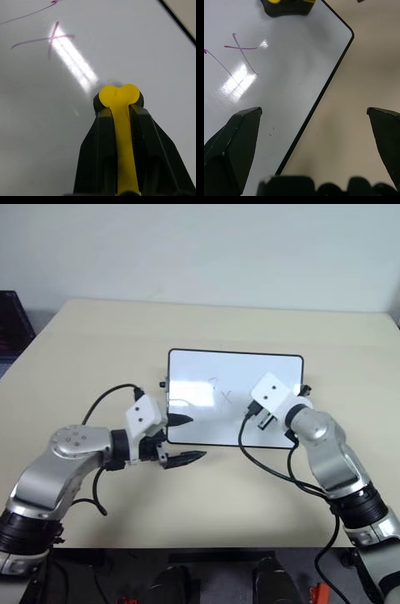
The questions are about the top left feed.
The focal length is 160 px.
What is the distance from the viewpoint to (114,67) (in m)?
0.135

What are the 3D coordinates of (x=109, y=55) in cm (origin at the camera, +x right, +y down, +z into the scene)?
(1.0, -3.6, 13.5)

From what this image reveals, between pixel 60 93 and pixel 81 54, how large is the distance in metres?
0.037

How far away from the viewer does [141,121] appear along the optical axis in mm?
76

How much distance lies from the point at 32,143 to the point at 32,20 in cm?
10.0

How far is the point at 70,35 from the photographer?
136mm

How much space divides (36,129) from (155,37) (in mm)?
125

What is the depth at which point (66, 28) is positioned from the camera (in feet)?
0.447

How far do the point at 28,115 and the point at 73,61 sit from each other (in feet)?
0.183

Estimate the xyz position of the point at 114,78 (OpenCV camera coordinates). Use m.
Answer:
(0.013, -0.016, 0.134)

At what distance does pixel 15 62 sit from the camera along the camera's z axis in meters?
0.130

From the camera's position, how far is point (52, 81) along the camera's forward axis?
13.0cm

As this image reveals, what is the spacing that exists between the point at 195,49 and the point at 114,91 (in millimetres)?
90

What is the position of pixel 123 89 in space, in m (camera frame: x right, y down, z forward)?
(0.017, -0.006, 0.107)

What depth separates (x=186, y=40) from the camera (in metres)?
0.138

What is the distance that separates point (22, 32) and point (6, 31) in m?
0.013

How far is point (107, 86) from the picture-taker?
0.358 feet

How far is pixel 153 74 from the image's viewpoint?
135 millimetres
